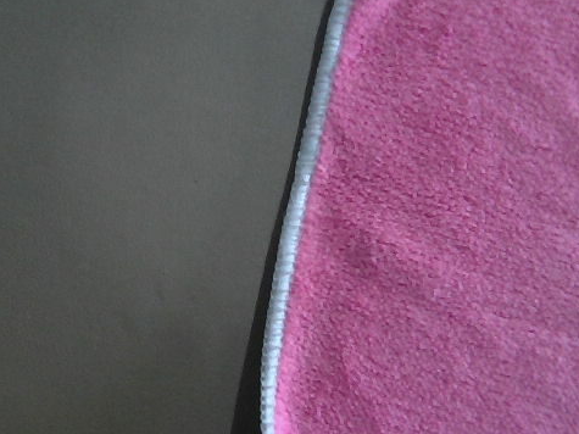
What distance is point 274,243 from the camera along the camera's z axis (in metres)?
0.186

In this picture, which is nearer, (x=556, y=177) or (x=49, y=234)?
(x=49, y=234)

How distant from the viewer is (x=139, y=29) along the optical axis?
0.192 meters

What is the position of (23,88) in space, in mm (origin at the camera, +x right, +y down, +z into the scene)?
(-87, -42, 182)

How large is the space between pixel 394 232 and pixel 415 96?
48 millimetres

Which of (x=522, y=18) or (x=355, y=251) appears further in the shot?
(x=522, y=18)

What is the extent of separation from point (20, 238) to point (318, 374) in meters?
0.104

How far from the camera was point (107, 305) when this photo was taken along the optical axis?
17.4cm

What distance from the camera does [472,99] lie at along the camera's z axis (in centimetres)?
20.4

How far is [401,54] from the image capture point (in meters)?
0.203

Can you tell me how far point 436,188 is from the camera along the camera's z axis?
19.6cm

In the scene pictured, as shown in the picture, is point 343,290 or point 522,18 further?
point 522,18

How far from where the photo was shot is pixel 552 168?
205 mm

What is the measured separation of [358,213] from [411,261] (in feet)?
0.076

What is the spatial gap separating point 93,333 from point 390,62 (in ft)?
0.442

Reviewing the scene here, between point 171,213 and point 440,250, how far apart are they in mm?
90

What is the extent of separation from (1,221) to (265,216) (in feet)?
0.274

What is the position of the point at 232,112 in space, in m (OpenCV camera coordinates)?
(-0.019, -0.035, 0.192)

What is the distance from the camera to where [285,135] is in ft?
0.635

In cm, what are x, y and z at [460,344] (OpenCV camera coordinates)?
(5.6, 4.2, 18.8)

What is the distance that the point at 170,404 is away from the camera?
6.78 inches
